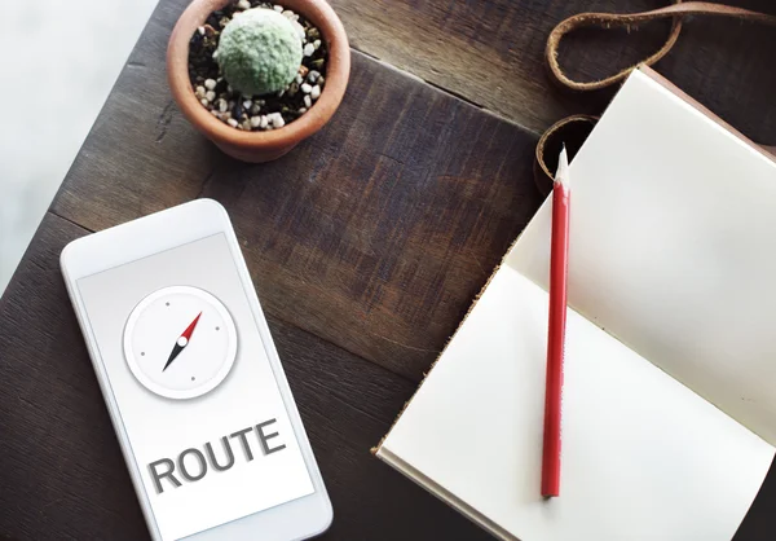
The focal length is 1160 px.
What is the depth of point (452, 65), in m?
0.523
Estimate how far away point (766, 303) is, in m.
0.489
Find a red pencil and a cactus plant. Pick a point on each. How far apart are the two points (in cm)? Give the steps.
Red pencil: pixel (555, 325), depth ≈ 47.8 cm
Cactus plant: pixel (259, 52), depth ≈ 44.5 cm
Difference in the image plane ≈ 16.0 cm
Depth difference = 47.8 - 44.5 = 3.3 cm
Straight-line distance = √(difference in the image plane² + depth difference²) = √(16.0² + 3.3²) = 16.3 cm
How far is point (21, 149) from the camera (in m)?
0.623
